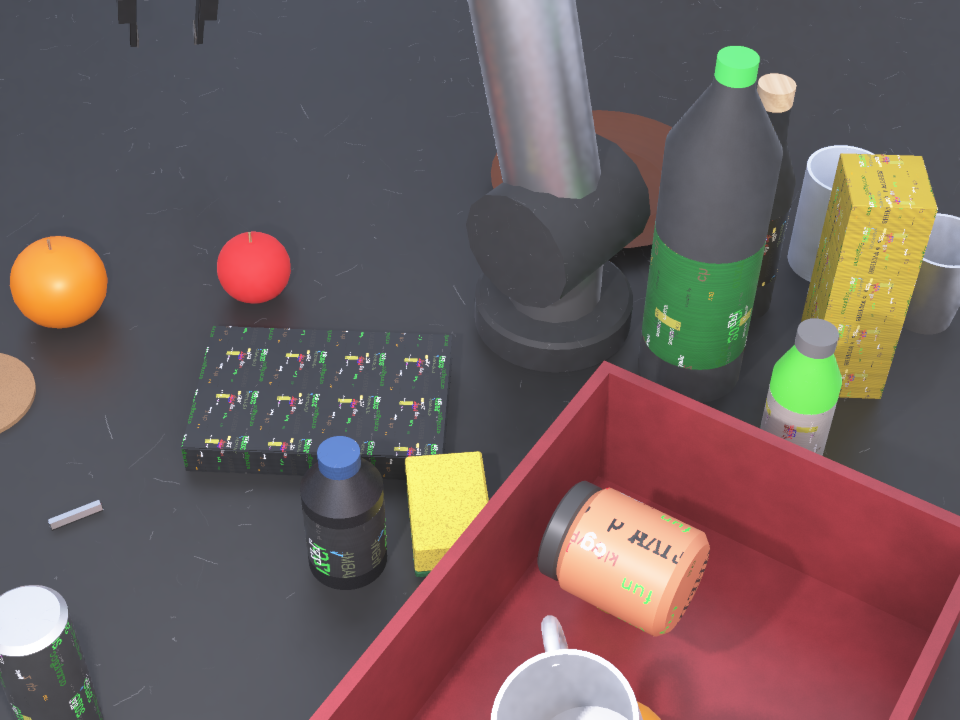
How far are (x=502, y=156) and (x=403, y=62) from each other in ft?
1.549

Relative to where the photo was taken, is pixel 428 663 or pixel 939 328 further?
pixel 939 328

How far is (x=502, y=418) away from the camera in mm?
1184

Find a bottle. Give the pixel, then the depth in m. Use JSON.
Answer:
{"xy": [710, 234], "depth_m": 1.070}

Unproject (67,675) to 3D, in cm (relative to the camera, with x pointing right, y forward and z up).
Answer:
(-26.1, 89.7, -19.9)

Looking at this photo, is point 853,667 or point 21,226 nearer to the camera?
point 853,667

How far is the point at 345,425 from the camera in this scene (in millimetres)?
1138

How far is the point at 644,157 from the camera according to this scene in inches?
56.56

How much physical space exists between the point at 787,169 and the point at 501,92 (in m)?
0.256

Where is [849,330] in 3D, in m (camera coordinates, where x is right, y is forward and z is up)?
(0.299, 1.150, 0.024)

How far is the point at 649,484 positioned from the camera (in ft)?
3.630

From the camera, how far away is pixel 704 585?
1.060 meters

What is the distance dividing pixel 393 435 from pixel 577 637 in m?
0.224

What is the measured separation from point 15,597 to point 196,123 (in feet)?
2.331

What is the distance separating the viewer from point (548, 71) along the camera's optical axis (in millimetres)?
1072

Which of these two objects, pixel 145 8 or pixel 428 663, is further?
pixel 145 8

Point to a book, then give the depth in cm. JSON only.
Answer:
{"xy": [317, 398], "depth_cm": 115.9}

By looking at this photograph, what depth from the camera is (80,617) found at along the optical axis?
1.037m

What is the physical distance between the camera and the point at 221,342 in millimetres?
1205
